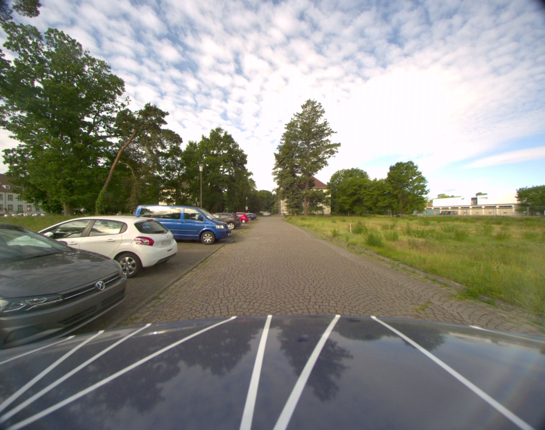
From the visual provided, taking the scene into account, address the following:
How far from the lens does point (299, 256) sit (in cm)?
770

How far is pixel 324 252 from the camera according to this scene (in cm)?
868

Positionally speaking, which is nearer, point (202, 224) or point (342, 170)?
point (202, 224)

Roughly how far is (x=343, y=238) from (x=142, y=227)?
390 inches

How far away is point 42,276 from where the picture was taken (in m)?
2.58

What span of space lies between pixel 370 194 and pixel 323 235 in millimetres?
41751

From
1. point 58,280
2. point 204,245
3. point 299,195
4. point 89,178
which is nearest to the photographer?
point 58,280

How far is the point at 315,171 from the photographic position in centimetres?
5061

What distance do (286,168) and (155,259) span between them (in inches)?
1975

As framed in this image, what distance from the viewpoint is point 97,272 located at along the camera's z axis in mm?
3064

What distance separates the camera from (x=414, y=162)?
3978cm

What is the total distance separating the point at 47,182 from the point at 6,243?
1491 inches

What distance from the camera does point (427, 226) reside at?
2084 centimetres

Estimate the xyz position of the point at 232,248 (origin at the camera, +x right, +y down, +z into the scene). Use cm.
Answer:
(-200, 164, 995)

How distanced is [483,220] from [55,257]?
121 ft

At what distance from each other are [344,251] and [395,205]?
36043 millimetres

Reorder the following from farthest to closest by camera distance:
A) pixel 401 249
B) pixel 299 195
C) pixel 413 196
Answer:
1. pixel 299 195
2. pixel 413 196
3. pixel 401 249

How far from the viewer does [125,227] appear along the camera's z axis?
4.99 meters

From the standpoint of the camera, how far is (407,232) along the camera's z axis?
38.3 feet

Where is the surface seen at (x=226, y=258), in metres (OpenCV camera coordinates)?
(-1.74, 1.64, 7.55)

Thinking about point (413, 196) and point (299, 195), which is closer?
point (413, 196)

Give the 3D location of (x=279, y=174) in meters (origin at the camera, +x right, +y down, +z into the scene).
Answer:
(1.72, -10.15, 50.17)
